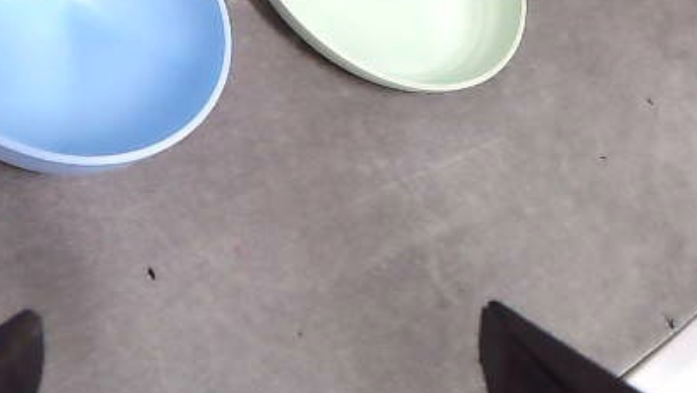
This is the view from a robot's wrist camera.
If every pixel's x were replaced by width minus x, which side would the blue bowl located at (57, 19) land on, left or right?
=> right
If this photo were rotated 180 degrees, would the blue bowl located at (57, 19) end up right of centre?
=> yes
